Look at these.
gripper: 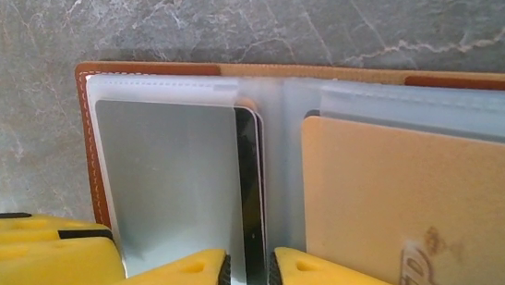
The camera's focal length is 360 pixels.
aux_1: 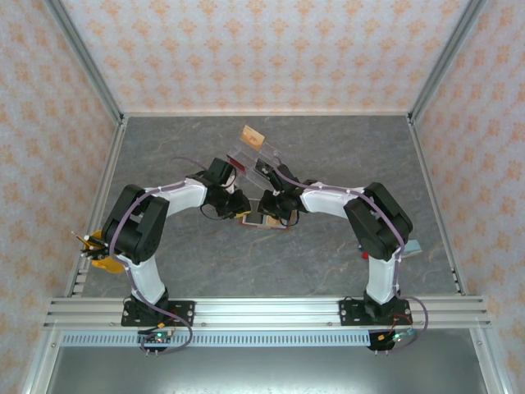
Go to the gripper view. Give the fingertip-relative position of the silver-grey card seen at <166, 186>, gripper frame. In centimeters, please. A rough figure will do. Left by 2cm, then up by 1cm, then forward by 1cm.
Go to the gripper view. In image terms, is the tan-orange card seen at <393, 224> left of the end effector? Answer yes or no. No.
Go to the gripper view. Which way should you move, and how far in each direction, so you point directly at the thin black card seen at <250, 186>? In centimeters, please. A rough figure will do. Left by 0cm, then up by 2cm.
